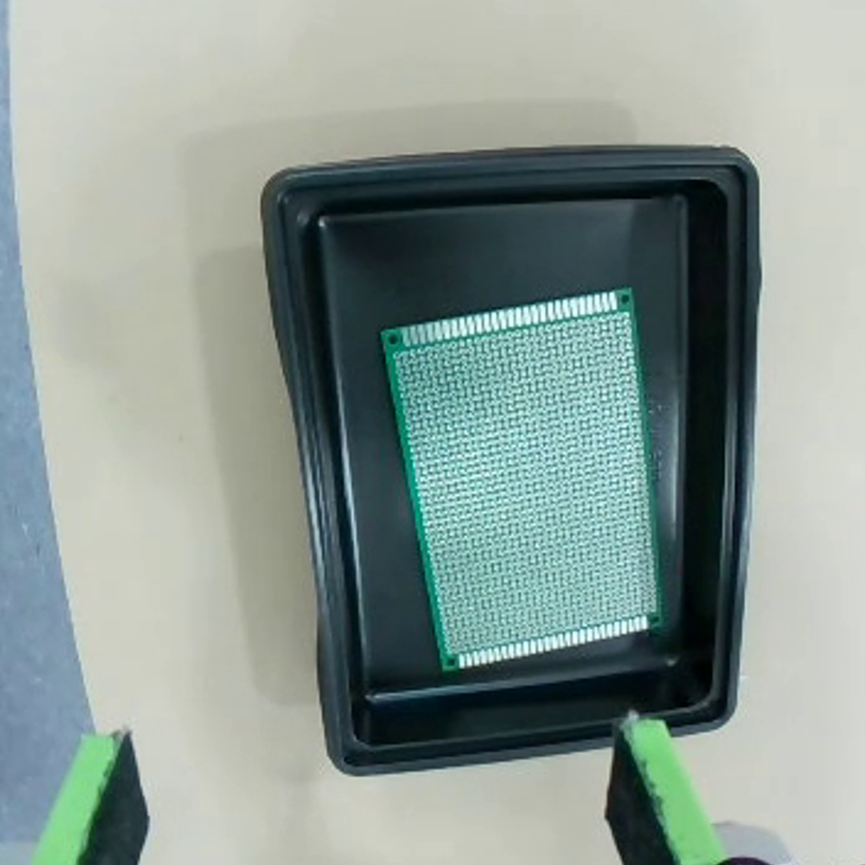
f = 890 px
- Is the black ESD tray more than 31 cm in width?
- No.
